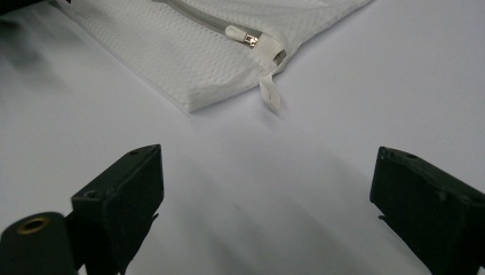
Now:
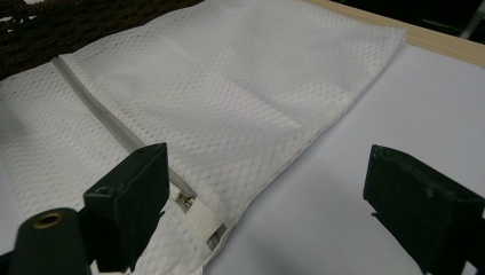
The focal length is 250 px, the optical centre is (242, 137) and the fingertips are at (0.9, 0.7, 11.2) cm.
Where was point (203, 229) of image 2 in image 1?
[268, 52]
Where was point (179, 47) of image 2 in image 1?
out of view
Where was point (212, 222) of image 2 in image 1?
[276, 47]
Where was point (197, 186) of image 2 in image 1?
[262, 27]
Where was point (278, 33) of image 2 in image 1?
out of view
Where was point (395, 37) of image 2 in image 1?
out of view
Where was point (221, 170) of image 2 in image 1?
[279, 17]
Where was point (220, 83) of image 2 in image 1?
out of view
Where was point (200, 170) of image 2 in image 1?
[262, 17]
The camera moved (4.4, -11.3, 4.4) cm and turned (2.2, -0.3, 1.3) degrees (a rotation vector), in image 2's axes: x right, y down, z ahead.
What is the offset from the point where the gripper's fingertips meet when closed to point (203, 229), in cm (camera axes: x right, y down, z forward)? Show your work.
Same point in image 1: (268, 52)
Lens distortion: small
Without the rotation = (268, 52) rotated by (-2.2, 0.3, -1.3) degrees = (267, 62)
Shift in y = 62 - 229 = -167 px
Pixels from centre = 62 - 137 = -75 px
Depth = (focal length × move down - pixels from centre × move ahead) / shift = (250 × (-11.3) - (-75) × 4.4) / (-167) = (-2825 - (-330)) / (-167) = -2495 / (-167) = 14.9 cm
Right of the camera = (x - centre x) × depth / focal length = (203 - 242) × 14.9 / 250 = -2.3 cm
Down from the camera = (y - centre y) × depth / focal length = (229 - 137) × 14.9 / 250 = 5.5 cm
Offset = (right, down, depth) - fingertips = (-2.3, 5.5, 14.9) - (0.9, 0.7, 11.2) = (-3.2, 4.8, 3.7) cm
Between the fingers? no
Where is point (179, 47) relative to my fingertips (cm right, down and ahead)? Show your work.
Same point in image 1: out of view, so can't triangulate
Estimated depth ≈ 30.2 cm
Right of the camera = (x - centre x) × depth / focal length = (179 - 242) × 30.2 / 250 = -7.6 cm
Down from the camera = (y - centre y) × depth / focal length = (47 - 137) × 30.2 / 250 = -10.9 cm
Offset = (right, down, depth) - fingertips = (-7.6, -10.9, 30.2) - (0.9, 0.7, 11.2) = (-8.5, -11.6, 19.0) cm
Between the fingers? no
